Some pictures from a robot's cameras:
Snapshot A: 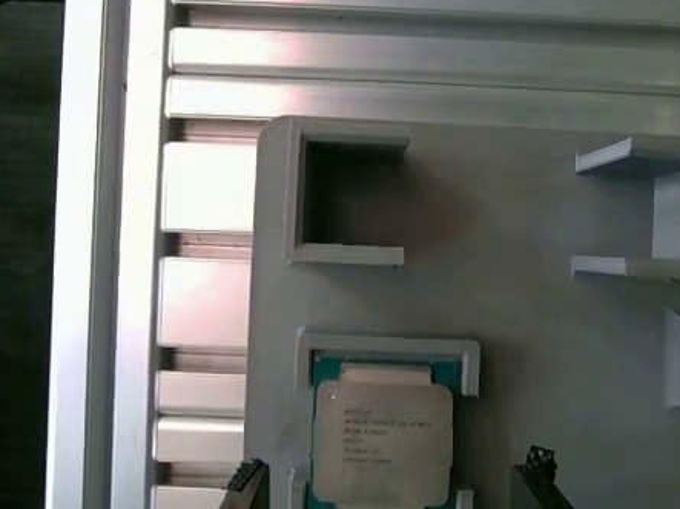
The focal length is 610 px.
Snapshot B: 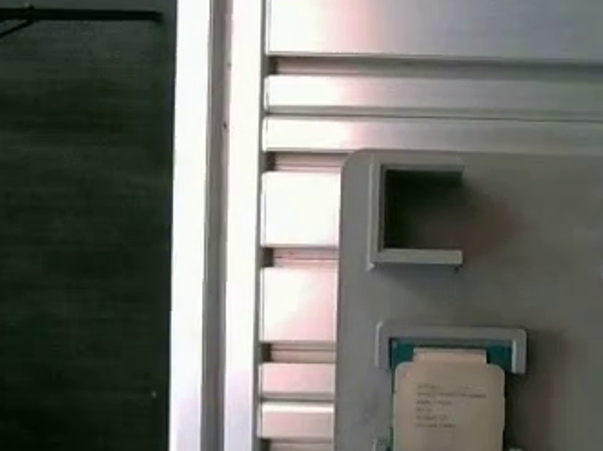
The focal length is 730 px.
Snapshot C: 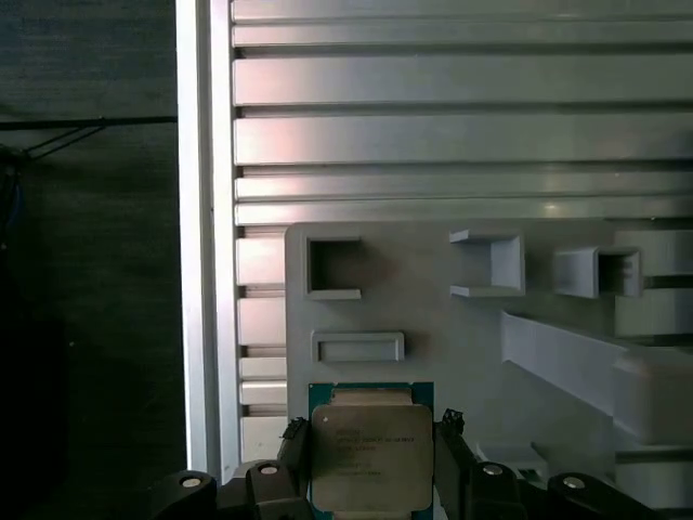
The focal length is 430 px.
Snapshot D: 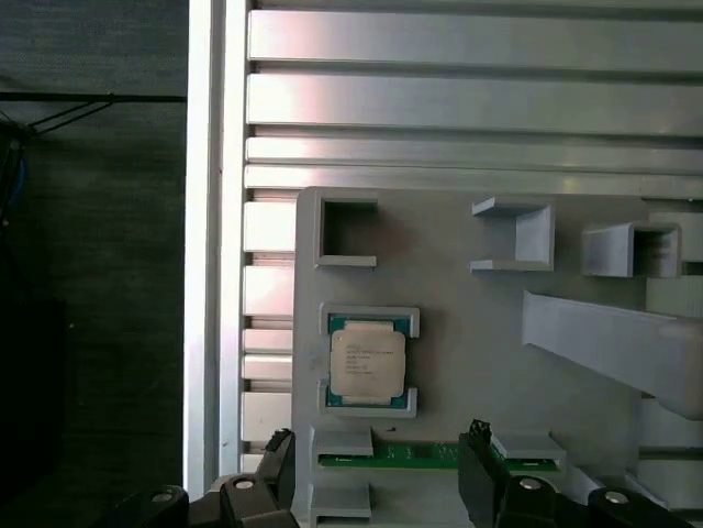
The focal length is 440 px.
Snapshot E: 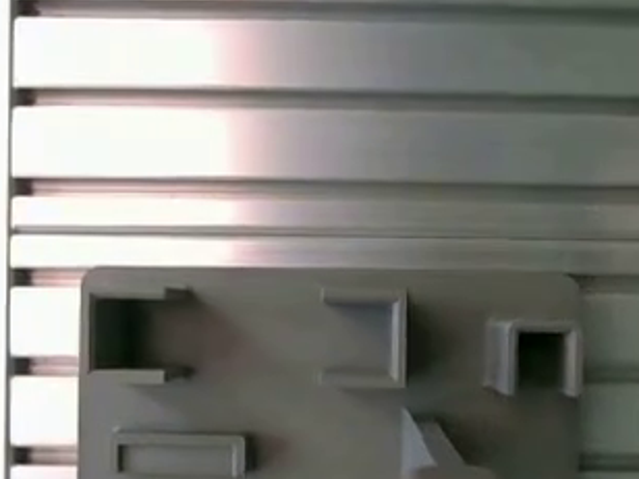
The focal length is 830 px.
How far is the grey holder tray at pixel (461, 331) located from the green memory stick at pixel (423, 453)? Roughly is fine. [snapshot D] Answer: ~8 cm
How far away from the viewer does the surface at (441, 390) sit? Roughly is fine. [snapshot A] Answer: ~19 cm
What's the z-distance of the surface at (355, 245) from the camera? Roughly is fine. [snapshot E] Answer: ~36 cm
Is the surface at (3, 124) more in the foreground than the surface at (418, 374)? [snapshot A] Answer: no
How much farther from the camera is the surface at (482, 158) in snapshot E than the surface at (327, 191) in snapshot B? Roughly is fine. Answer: 6 cm
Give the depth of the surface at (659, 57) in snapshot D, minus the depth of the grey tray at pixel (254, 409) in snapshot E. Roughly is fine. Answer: -9 cm
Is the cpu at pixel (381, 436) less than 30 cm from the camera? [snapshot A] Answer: yes
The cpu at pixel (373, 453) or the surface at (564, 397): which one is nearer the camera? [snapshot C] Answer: the cpu at pixel (373, 453)
